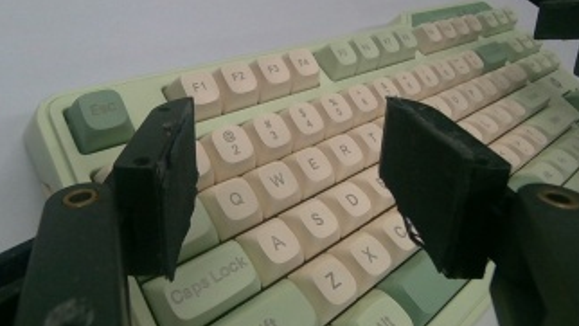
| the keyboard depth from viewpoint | 0.128m |
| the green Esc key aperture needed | 0.019m |
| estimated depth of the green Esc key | 0.127m |
